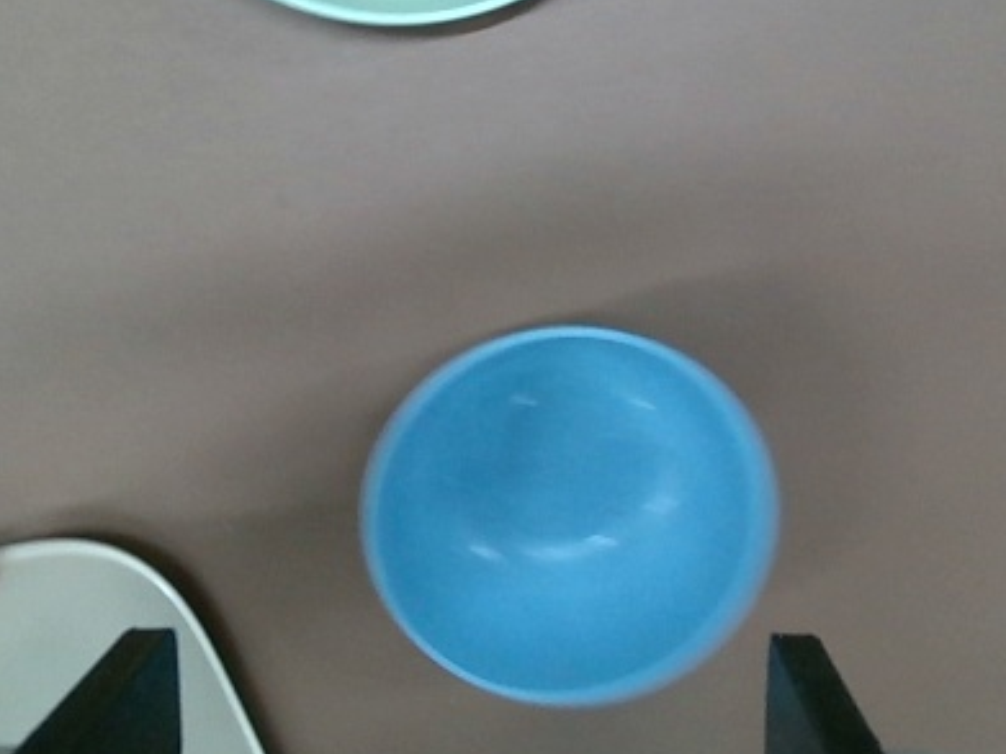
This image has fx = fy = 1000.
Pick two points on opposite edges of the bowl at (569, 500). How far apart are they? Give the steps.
Physical size ≈ 13.9 cm
Opposite edges: (361, 515), (775, 515)
Size in pixels = 775 − 361 = 414 px
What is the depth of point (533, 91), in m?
0.355
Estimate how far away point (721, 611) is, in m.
0.344
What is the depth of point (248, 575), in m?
0.386
